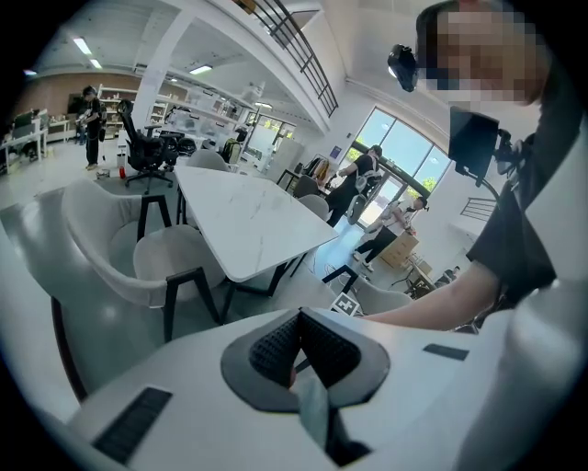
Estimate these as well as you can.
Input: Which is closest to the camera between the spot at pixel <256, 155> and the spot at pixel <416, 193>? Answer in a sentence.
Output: I'd say the spot at pixel <416, 193>.
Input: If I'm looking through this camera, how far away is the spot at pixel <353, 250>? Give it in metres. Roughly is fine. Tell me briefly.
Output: 2.8 m or so.
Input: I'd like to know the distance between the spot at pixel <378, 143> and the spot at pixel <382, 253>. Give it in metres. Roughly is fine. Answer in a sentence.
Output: That's roughly 3.6 m.
